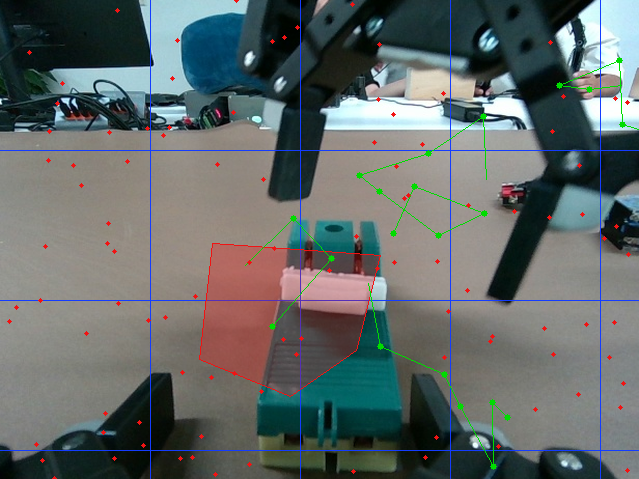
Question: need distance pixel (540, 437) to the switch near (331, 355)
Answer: 8.1 centimetres

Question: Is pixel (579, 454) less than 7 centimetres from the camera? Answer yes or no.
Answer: No

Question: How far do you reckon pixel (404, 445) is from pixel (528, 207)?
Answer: 8.9 centimetres

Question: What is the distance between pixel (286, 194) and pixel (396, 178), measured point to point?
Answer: 27.9 centimetres

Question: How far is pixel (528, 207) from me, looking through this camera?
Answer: 11.7 centimetres

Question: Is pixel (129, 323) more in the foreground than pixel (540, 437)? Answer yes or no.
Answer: No

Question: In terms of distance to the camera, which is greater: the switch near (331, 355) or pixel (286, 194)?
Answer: Pixel (286, 194)

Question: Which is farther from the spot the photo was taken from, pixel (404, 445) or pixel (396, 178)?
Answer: Pixel (396, 178)

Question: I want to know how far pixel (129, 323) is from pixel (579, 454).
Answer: 19.0 centimetres

